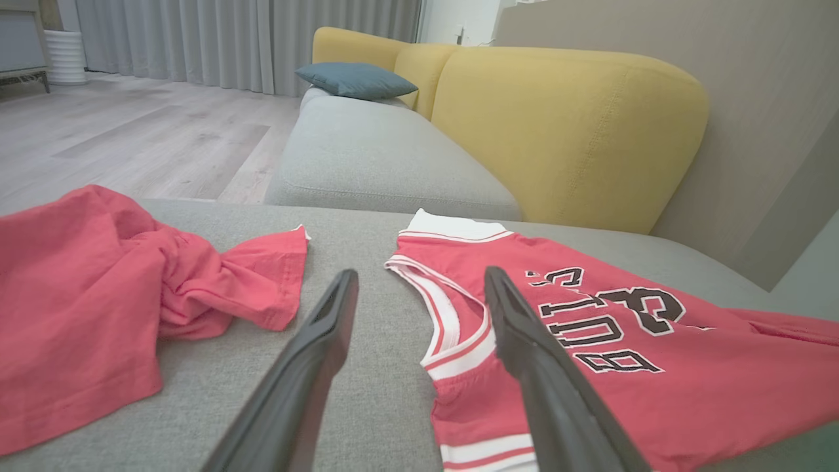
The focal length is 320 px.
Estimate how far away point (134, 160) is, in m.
1.333
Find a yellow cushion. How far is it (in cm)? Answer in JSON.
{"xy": [578, 122], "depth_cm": 65.5}
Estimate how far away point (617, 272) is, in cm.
35.6
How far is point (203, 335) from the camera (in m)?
0.222
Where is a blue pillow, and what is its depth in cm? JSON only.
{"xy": [362, 80], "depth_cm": 158.0}
